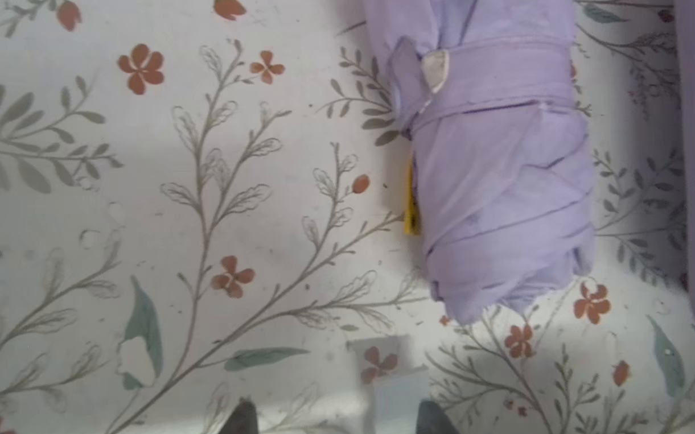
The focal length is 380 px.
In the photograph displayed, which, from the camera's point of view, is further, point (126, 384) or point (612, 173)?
point (612, 173)

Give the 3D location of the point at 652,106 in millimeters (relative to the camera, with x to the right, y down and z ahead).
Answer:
(132, -45, 164)

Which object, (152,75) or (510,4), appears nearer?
(510,4)

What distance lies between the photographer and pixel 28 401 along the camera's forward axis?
12.5 cm

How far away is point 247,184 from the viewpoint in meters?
0.139

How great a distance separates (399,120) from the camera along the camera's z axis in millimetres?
129

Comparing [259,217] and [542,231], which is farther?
[259,217]

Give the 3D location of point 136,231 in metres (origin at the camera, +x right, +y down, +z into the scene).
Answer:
(-0.073, 0.005, 0.133)

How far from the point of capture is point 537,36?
113 mm

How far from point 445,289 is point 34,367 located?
135 mm

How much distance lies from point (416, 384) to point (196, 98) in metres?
0.126

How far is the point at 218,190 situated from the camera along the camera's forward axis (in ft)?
0.451

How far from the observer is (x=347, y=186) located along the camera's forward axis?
144mm

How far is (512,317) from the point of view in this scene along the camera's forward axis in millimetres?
149

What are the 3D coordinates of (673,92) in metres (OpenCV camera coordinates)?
(0.143, -0.051, 0.166)

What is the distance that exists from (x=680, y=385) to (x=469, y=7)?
16.8cm

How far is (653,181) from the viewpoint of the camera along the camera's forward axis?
0.162m

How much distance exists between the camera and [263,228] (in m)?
0.139

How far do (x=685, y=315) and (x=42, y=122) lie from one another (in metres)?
0.261

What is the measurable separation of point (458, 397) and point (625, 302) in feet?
0.263

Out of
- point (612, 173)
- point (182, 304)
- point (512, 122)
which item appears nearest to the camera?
point (512, 122)

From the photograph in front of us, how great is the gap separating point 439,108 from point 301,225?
0.062 m

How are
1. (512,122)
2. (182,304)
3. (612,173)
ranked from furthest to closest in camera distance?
(612,173), (182,304), (512,122)
